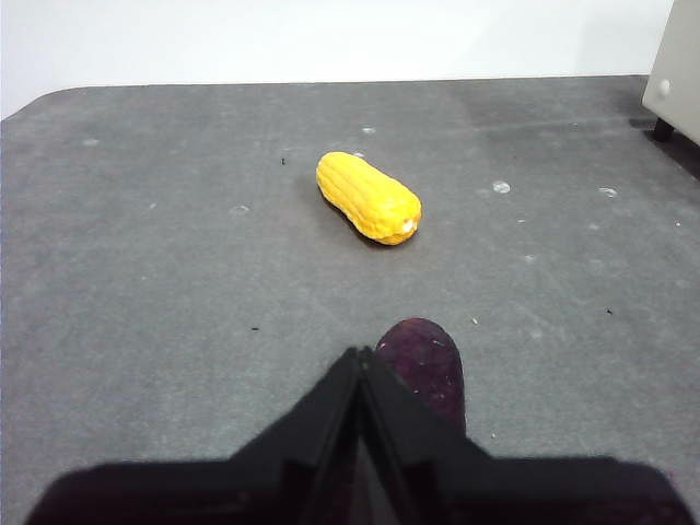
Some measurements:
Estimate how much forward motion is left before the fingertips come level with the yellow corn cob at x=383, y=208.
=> 23.9 cm
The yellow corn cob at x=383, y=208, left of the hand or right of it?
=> right
